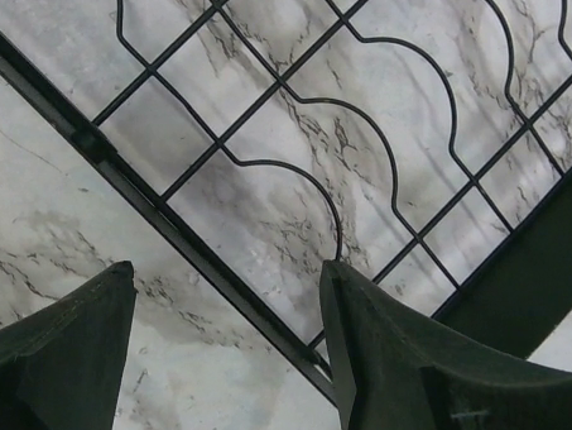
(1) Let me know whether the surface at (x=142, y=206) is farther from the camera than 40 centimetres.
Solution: no
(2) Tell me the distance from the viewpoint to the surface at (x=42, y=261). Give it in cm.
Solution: 20.1 centimetres
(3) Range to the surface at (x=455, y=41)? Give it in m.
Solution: 0.237 metres
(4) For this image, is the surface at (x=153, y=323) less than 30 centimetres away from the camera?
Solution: yes
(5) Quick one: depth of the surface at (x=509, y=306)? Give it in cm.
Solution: 20.7 centimetres
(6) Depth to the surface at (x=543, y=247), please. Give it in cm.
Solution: 22.0 centimetres
